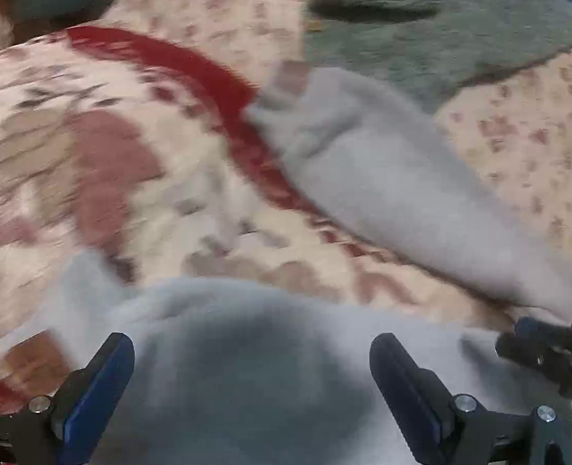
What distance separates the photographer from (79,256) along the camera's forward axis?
0.179 meters

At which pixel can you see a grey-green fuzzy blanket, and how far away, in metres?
[453,13], 0.319 metres

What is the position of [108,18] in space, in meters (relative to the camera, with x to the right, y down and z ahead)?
(-0.339, -0.440, 0.459)

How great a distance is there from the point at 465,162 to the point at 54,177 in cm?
47.8

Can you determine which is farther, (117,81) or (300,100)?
(300,100)

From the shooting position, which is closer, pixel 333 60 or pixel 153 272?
pixel 153 272

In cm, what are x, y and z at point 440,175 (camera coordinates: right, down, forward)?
(19.5, -7.2, 36.3)

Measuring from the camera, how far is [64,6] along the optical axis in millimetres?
477

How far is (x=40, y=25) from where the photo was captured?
1.659 ft

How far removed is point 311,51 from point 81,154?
32.0cm

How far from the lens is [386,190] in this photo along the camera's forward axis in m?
0.359

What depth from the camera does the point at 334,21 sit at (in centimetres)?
37.0

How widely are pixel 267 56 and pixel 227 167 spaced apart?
0.634 feet

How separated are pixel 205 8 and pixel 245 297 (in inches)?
18.01

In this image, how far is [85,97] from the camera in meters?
0.235

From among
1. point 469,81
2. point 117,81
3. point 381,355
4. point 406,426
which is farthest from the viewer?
point 469,81

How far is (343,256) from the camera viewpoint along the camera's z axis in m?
0.336

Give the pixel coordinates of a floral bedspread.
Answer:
(557, 143)

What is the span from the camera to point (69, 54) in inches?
11.04
